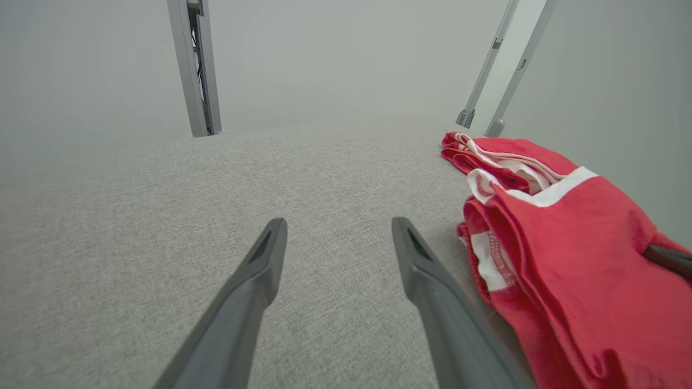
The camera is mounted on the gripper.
<question>Give me the direct distance from the spot at column 444, row 222 to the garment at column 567, row 254.</question>
<answer>about 89 mm</answer>
<question>Give me the range from the camera to the spot at column 339, row 69.</question>
<answer>about 670 mm</answer>
<question>How far is the spot at column 339, row 69 to the spot at column 504, row 120?</question>
<answer>about 656 mm</answer>
<question>is the garment at column 567, row 254 further away than 80 mm from cam</question>
<answer>yes</answer>
<question>Camera distance of the spot at column 504, row 120?</question>
<answer>about 953 mm</answer>
<question>distance from the spot at column 118, row 314 to the spot at column 106, row 210?</question>
<answer>about 92 mm</answer>
